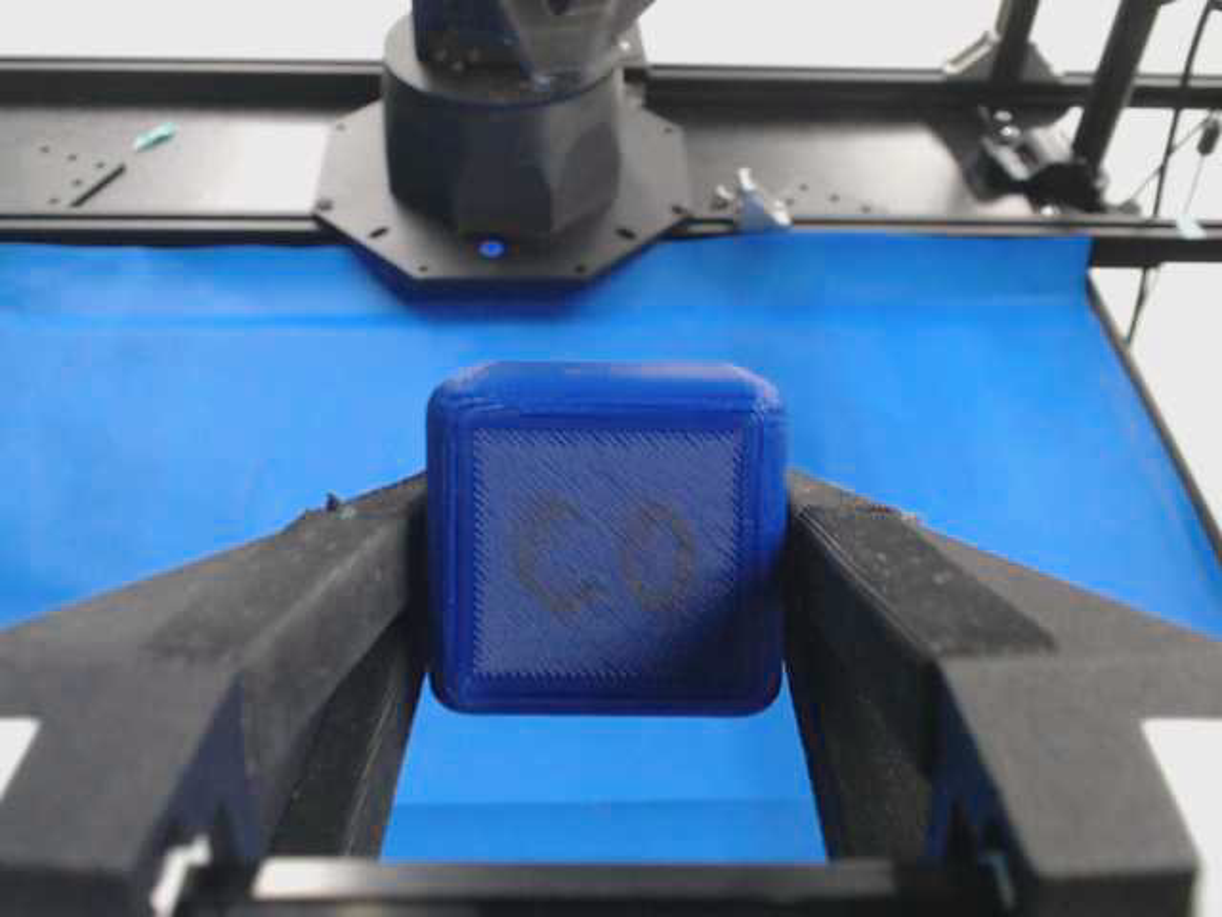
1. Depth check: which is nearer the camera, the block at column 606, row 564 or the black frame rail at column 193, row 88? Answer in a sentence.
For the block at column 606, row 564 versus the black frame rail at column 193, row 88, closer to the camera is the block.
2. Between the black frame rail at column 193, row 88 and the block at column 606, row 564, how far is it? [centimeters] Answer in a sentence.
The distance separating the block at column 606, row 564 and the black frame rail at column 193, row 88 is roughly 70.6 centimeters.
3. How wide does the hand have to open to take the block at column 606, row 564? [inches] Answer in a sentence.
The block at column 606, row 564 is approximately 1.6 inches in width.
